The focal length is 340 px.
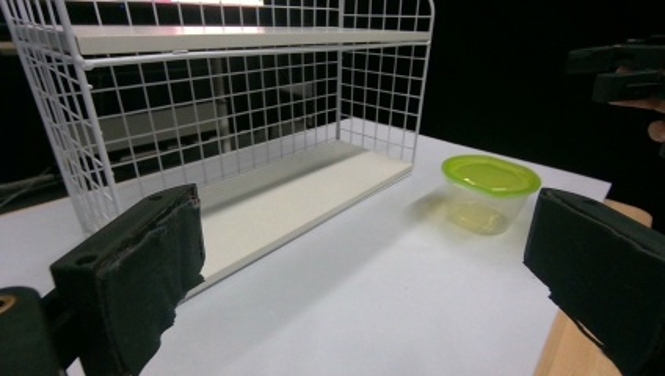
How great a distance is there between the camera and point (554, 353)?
249mm

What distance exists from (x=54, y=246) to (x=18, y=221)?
7.8 cm

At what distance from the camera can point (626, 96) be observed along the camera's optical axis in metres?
0.29

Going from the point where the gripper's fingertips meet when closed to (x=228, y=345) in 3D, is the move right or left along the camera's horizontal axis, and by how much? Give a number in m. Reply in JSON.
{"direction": "left", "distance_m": 0.085}

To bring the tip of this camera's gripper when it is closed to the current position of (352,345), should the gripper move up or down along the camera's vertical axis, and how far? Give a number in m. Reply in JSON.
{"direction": "down", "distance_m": 0.107}

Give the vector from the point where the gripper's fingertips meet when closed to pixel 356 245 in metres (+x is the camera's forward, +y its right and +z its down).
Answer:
(0.244, 0.016, 0.052)

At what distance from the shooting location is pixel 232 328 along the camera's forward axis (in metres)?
0.26

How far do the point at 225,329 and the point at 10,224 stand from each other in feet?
0.96

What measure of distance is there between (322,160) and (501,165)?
0.812 ft

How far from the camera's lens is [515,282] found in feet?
1.03

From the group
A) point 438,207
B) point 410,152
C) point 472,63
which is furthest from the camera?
point 472,63

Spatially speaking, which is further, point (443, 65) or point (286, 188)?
point (443, 65)

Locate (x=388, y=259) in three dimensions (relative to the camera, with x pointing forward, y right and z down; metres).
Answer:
(0.339, 0.055, 0.070)

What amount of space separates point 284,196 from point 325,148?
0.17 m

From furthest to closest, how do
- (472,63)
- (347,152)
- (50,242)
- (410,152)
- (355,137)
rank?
(472,63) → (355,137) → (410,152) → (347,152) → (50,242)

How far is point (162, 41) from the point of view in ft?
0.65

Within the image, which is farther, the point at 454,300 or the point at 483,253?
the point at 483,253

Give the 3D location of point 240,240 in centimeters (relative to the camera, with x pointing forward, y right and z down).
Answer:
(34.0, -9.2, 5.2)

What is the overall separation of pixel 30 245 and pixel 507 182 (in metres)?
0.49

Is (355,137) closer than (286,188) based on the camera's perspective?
No

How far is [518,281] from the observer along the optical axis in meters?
0.32

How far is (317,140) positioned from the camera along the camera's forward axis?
62.6cm

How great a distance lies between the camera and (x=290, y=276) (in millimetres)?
311

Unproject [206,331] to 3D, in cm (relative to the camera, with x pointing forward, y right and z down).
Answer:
(25.3, -9.4, 10.7)

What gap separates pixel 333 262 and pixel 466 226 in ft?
0.55

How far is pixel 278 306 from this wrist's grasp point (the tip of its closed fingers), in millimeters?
194

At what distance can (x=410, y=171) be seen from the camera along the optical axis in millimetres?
516
